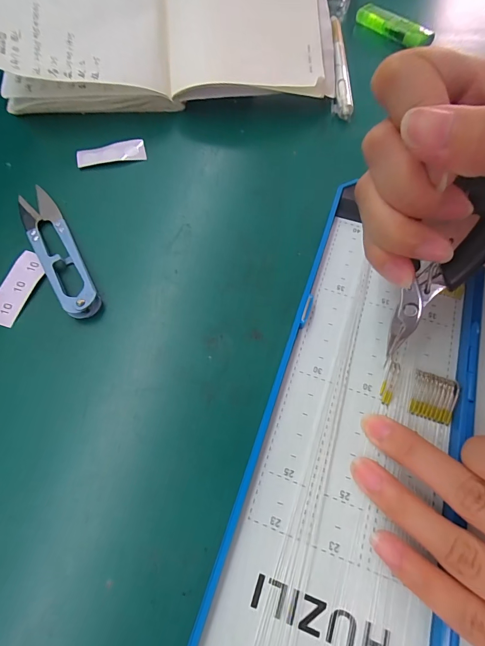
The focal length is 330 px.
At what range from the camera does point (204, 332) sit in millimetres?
180

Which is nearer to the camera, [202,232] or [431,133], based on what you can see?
[431,133]

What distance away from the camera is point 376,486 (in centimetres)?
13.6

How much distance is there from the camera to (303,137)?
241mm

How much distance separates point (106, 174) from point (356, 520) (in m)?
0.250

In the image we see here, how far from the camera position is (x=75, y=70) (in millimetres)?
221

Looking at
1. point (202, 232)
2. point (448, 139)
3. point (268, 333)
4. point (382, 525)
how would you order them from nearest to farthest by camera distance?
1. point (448, 139)
2. point (382, 525)
3. point (268, 333)
4. point (202, 232)

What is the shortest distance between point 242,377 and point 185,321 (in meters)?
0.045

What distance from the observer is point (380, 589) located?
0.129 metres

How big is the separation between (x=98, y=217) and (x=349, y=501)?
8.31 inches

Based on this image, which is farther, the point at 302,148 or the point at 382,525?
the point at 302,148

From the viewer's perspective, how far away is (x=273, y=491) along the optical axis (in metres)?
0.144

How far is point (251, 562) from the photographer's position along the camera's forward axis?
0.133m

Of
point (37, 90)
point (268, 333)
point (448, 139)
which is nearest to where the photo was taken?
point (448, 139)

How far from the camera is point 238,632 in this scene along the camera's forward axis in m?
0.124

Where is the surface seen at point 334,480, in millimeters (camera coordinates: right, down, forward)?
(41, 70, 146)

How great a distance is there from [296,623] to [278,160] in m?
0.258

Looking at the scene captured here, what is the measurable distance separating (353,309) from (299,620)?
13.9 cm

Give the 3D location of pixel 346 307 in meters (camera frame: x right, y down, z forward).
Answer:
(0.058, -0.009, 0.182)

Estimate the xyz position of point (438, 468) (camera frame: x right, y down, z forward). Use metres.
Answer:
(0.077, 0.058, 0.129)

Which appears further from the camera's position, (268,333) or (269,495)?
(268,333)

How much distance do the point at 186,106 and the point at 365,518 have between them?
0.290 metres

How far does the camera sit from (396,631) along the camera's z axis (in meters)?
0.124
